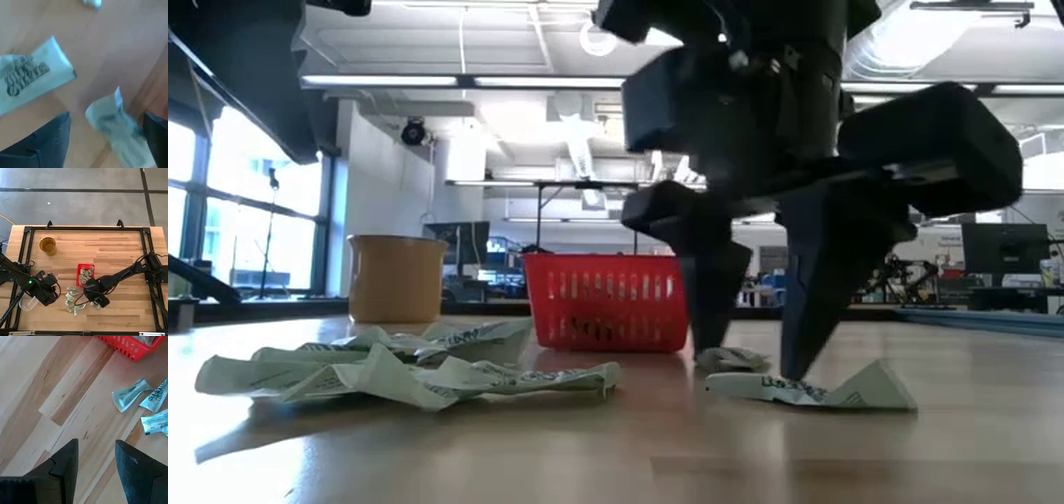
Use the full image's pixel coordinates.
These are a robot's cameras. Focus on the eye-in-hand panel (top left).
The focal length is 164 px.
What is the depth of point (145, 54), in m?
0.104
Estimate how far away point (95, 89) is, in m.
0.106
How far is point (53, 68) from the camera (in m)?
0.096
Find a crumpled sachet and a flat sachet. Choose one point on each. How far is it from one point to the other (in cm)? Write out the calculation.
Crumpled sachet: pixel (119, 131), depth ≈ 10.6 cm
Flat sachet: pixel (22, 75), depth ≈ 10.0 cm
Gap in the image plane ≈ 7.0 cm
Depth gap = 10.6 - 10.0 = 0.6 cm
Total distance = sqrt(gap in the image plane^2 + depth gap^2) = sqrt(7.0^2 + 0.6^2) = 7.0 cm
